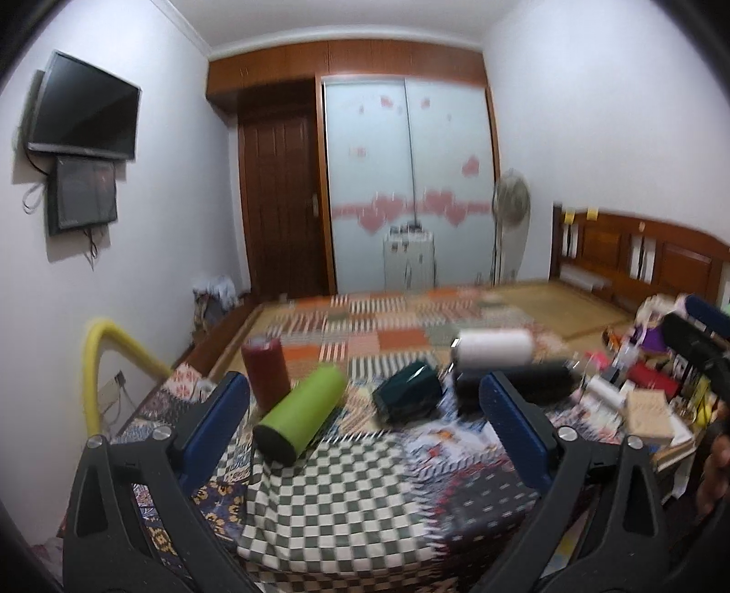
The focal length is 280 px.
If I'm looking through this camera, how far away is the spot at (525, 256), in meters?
1.963

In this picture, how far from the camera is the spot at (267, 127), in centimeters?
239.0

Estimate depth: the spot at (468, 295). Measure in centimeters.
142.2

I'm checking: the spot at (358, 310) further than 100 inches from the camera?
No

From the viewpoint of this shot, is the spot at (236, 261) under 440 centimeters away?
Yes

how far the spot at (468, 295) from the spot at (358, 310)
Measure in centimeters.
59.6

